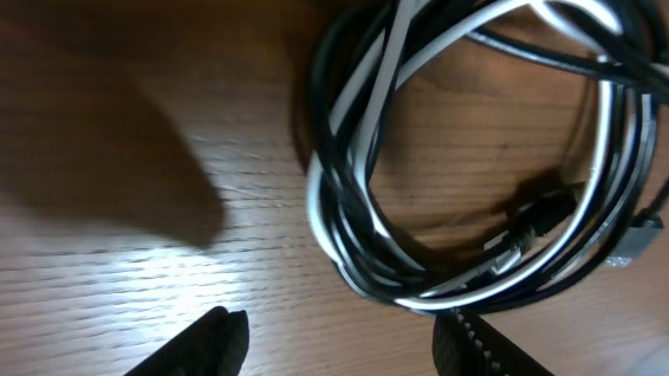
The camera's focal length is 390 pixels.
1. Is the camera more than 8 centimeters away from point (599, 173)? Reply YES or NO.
YES
